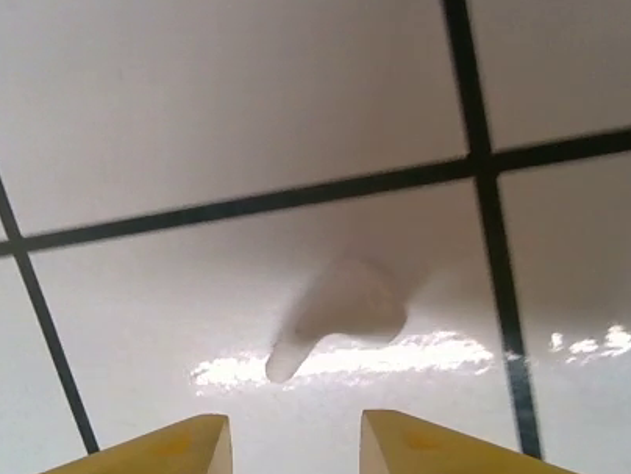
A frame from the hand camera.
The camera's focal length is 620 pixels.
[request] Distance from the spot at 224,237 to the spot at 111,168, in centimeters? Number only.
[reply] 2.7
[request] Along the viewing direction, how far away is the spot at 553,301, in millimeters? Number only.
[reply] 109
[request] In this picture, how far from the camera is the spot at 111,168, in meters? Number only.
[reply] 0.121
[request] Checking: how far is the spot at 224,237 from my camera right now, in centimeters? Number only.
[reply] 12.1
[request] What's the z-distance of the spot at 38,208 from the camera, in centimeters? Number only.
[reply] 12.9
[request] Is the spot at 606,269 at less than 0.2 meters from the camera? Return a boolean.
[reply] true
